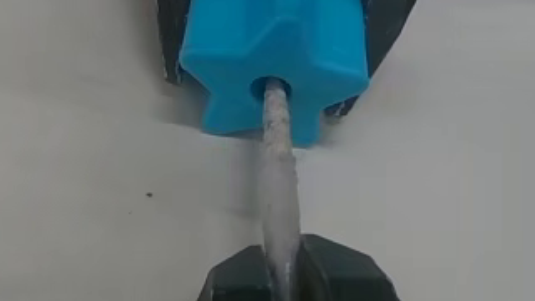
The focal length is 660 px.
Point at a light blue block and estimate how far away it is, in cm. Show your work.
Position in the image: (271, 15)
Endpoints: (186, 30), (363, 30)
Size in the image = 363 - 186 = 177 px
Real size ≈ 3.2 cm
Distance from the camera = focal length × real size / size in the image = 660 × 3.2 / 177 = 11.9 cm
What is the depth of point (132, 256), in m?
0.115
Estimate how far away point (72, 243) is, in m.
0.114
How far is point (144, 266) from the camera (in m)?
0.114
